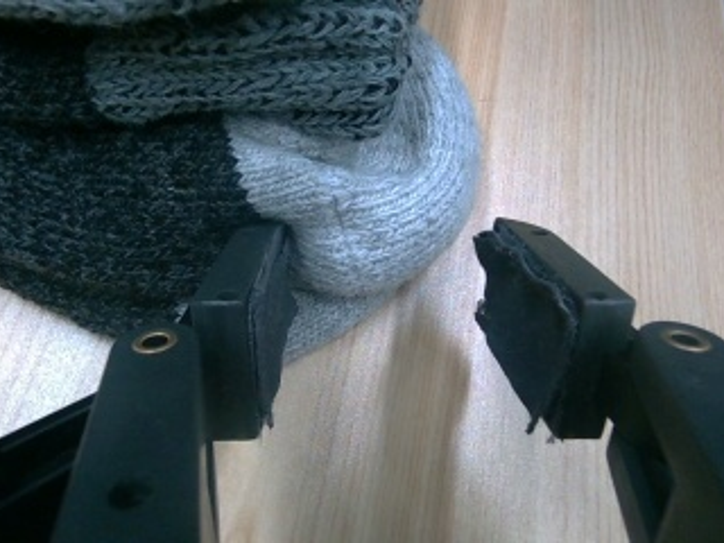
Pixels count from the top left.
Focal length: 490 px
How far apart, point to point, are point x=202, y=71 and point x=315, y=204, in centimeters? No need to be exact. about 3 centimeters
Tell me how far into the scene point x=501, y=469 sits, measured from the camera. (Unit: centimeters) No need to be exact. about 11 centimeters
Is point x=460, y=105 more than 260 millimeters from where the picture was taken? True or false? false
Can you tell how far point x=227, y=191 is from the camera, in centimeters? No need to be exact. about 9 centimeters
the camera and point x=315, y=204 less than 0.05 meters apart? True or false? false
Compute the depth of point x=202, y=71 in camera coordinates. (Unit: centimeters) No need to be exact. about 9 centimeters
